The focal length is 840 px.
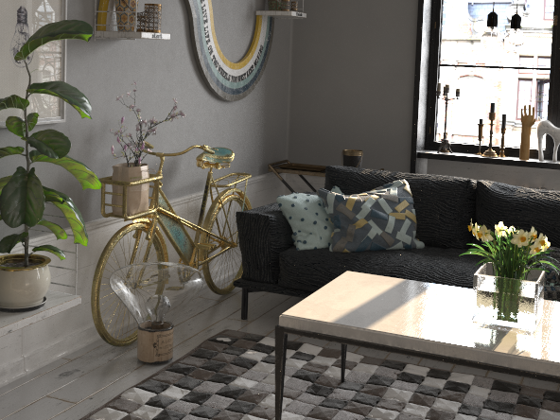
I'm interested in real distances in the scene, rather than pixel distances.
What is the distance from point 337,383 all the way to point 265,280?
920 mm

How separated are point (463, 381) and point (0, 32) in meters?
2.47

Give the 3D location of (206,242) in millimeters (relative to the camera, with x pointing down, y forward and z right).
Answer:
(179, 4717, -410)

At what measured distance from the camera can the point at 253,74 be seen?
5417 mm

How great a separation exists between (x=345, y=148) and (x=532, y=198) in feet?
5.87

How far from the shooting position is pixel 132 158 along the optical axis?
433cm

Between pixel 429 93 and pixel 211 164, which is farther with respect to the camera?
pixel 429 93

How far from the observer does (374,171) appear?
4855mm

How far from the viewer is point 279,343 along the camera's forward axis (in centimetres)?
304

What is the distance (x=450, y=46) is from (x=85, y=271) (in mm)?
33852

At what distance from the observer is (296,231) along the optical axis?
4529 mm

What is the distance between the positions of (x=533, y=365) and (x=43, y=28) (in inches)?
85.2

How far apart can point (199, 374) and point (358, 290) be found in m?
0.87

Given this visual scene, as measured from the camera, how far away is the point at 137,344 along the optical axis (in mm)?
3934

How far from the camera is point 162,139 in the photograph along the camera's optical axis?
457cm

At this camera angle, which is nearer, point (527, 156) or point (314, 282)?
point (314, 282)

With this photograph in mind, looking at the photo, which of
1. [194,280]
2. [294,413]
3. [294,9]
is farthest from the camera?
[294,9]

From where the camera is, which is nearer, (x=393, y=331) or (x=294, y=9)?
(x=393, y=331)

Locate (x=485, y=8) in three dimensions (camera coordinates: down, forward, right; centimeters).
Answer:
(-862, 3516, 880)

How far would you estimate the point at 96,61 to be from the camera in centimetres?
395

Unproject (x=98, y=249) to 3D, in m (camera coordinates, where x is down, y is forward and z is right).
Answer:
(0.19, 4.15, -0.89)

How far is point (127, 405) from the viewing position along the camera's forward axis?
11.3 ft

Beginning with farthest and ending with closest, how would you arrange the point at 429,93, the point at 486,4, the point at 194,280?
the point at 486,4, the point at 429,93, the point at 194,280
